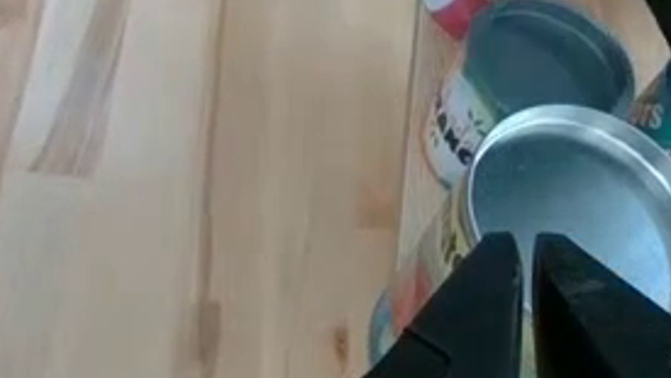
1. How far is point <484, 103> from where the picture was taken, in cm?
26.3cm
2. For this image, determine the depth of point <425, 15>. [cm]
34.7cm
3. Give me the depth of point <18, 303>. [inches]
15.8in
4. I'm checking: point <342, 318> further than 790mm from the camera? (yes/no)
no
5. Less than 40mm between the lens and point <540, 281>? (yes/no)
no
